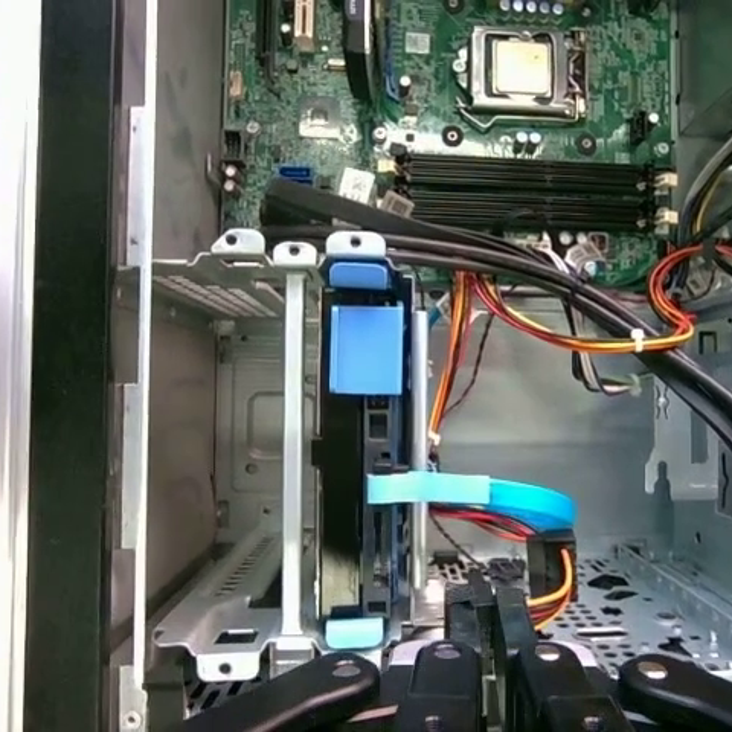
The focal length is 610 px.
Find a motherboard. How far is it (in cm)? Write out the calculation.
Location: (513, 118)
Opposite edges: (224, 143), (671, 143)
Span in pixels = 671 - 224 = 447 px
Physical span ~ 24.1 cm
Depth = focal length * physical span / span in pixels = 610 * 24.1 / 447 = 32.9 cm
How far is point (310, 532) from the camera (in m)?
0.181
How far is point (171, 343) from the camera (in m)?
0.252
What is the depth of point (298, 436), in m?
0.178
